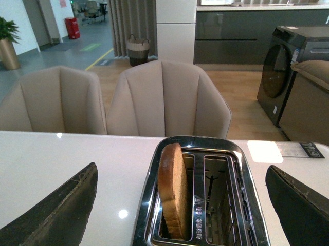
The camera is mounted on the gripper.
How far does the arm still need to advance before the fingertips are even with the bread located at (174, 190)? 94 mm
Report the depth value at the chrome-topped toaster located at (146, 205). 255 mm
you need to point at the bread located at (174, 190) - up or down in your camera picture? down
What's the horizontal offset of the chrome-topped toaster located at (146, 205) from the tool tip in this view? 31 mm left
